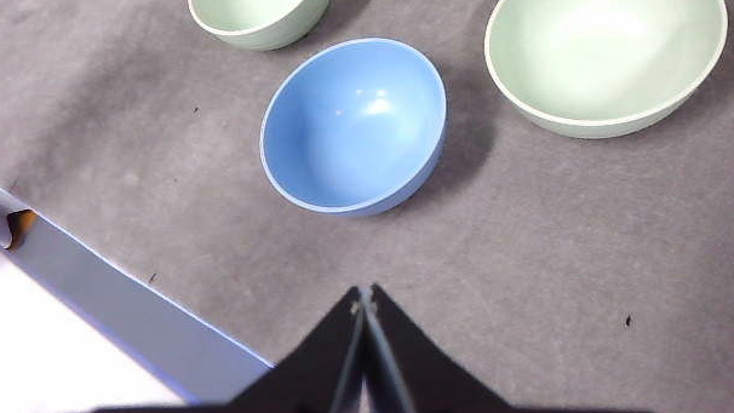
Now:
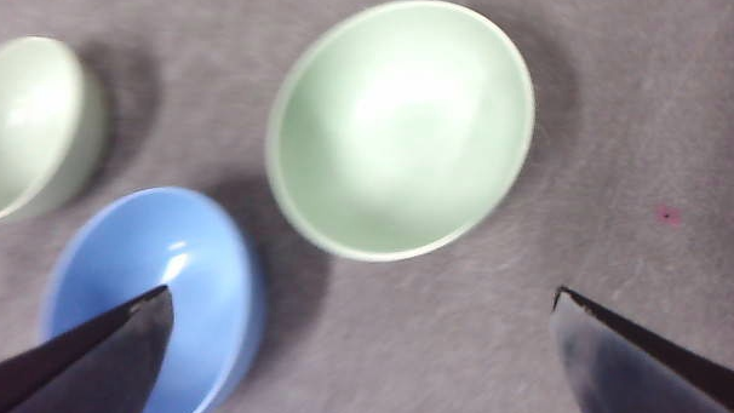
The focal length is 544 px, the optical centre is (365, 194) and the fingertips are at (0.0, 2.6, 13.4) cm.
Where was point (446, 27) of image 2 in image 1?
out of view
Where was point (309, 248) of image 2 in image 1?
[480, 127]
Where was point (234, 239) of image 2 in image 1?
[440, 89]
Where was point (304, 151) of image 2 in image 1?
[506, 45]
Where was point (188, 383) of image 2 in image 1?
[350, 188]
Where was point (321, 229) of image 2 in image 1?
[514, 97]
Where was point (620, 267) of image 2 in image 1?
out of view
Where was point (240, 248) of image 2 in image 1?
[443, 97]
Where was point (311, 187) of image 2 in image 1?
[508, 70]
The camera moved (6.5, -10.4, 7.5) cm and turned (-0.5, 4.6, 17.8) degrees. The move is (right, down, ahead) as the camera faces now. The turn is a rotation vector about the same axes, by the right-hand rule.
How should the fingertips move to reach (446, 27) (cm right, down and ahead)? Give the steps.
In image 1: out of view, so can't triangulate
Depth ≈ 28.3 cm
Right of the camera = (x - centre x) * depth / focal length = (446 - 365) * 28.3 / 544 = 4.2 cm
Down from the camera = (y - centre y) * depth / focal length = (27 - 194) * 28.3 / 544 = -8.7 cm
From the fingertips = (right, down, depth) - fingertips = (4.2, -8.7, 28.3) - (0.0, 2.6, 13.4) = (4.2, -11.3, 14.9) cm
Between the fingers? no
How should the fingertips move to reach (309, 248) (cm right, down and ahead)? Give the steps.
In image 1: (480, 127)
Lens distortion: small
Corrected for the turn = (480, 127) rotated by (0.5, -4.6, -17.8) degrees = (410, 98)
Disparity in y = 98 - 248 = -150 px
Pixels from centre = 98 - 194 = -96 px
Depth = (focal length * move down - pixels from centre * move ahead) / disparity = (544 * (-10.4) - (-96) * 7.5) / (-150) = (-5657.6 - (-720)) / (-150) = -4937.6 / (-150) = 32.9 cm
Right of the camera = (x - centre x) * depth / focal length = (309 - 365) * 32.9 / 544 = -3.4 cm
Down from the camera = (y - centre y) * depth / focal length = (248 - 194) * 32.9 / 544 = 3.3 cm
From the fingertips = (right, down, depth) - fingertips = (-3.4, 3.3, 32.9) - (0.0, 2.6, 13.4) = (-3.4, 0.7, 19.5) cm
Between the fingers? no
